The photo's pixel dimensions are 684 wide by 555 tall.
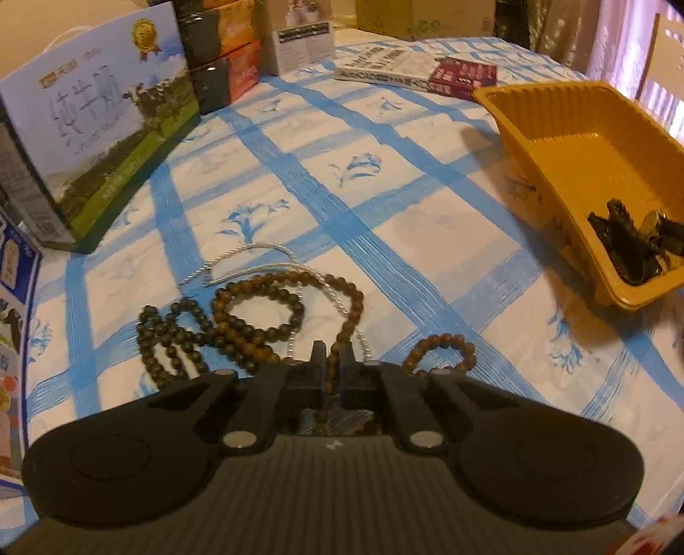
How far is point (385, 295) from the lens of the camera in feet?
0.647

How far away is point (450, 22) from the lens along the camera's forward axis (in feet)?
2.165

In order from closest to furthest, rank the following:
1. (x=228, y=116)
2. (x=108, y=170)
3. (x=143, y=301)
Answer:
(x=143, y=301) < (x=108, y=170) < (x=228, y=116)

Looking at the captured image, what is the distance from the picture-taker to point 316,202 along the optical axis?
0.258 m

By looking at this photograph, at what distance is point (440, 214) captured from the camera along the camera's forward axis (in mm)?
239

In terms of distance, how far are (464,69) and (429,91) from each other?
0.381 feet

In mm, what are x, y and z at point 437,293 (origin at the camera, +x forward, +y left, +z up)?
(195, -66, -14)

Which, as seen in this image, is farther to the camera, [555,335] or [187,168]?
[187,168]

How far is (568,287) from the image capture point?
0.185m

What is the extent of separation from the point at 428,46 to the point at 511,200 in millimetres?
577

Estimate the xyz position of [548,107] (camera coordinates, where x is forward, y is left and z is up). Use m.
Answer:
(0.266, -0.245, 0.186)

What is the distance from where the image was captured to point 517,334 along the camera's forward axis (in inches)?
6.70

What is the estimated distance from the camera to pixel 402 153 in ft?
0.970

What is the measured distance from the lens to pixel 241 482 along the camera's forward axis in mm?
47

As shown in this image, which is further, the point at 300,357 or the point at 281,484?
the point at 300,357

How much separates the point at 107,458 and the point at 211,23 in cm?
49.9

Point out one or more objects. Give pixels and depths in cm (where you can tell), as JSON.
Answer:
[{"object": "milk carton box", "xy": [94, 127], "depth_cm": 22.2}, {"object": "thin pearl chain", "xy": [266, 245]}, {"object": "long brown bead necklace", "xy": [238, 287]}, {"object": "small brown bracelet", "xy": [444, 354]}, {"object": "dark bead strand", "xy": [170, 341]}]

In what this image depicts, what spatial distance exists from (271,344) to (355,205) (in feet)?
0.424
